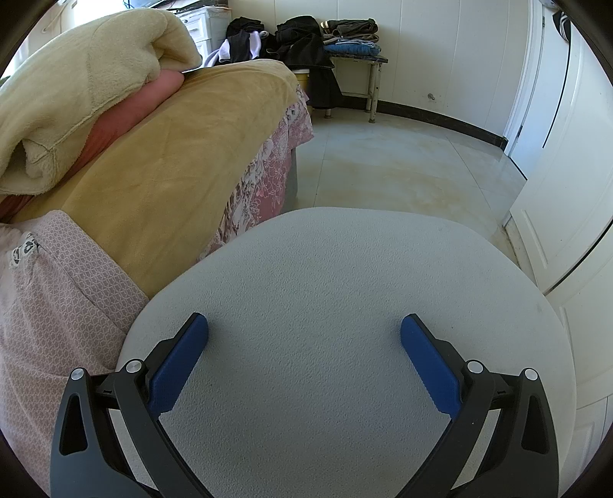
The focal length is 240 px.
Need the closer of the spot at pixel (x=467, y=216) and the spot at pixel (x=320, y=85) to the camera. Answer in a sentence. Depth-wise, of the spot at pixel (x=467, y=216) and the spot at pixel (x=320, y=85), the nearer is the spot at pixel (x=467, y=216).
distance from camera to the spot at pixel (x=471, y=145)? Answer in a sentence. The camera's distance to the spot at pixel (x=471, y=145) comes out to 124.3 cm.
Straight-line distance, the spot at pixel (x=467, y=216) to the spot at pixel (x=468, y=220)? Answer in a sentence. A straight line from the spot at pixel (x=467, y=216) to the spot at pixel (x=468, y=220) would be 2.5 cm long.
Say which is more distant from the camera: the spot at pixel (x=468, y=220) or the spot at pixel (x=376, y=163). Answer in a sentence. Checking the spot at pixel (x=468, y=220) against the spot at pixel (x=376, y=163), the farther from the camera turns out to be the spot at pixel (x=376, y=163).
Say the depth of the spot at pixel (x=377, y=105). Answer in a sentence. From the viewpoint of this photo, the spot at pixel (x=377, y=105) is 133.9 cm away.
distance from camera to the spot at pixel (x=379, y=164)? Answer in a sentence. The image puts the spot at pixel (x=379, y=164) at a depth of 100.6 cm.
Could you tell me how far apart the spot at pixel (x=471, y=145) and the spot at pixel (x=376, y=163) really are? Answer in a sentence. The spot at pixel (x=376, y=163) lies at a distance from the spot at pixel (x=471, y=145) of about 95.9 cm.
